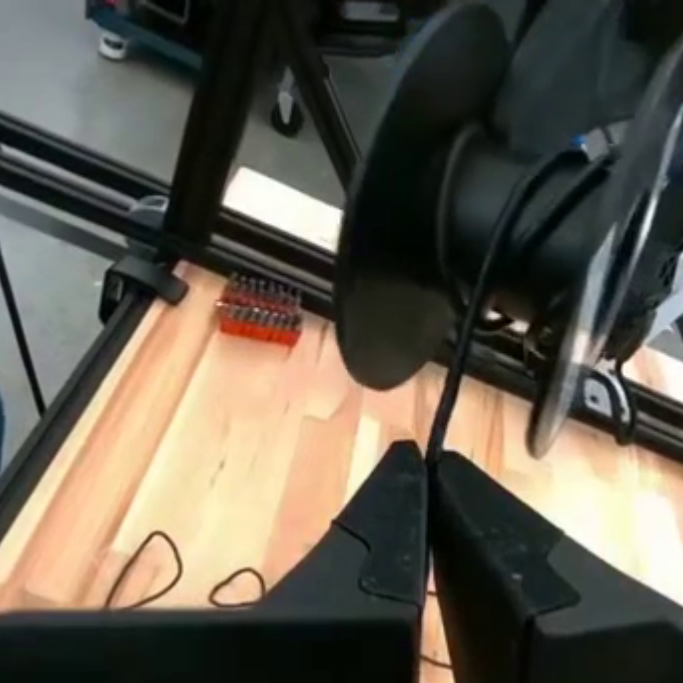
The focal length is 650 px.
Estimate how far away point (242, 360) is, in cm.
50.6
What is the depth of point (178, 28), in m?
2.240
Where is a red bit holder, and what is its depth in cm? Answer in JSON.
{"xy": [258, 306], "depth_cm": 53.0}
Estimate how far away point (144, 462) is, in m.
0.411
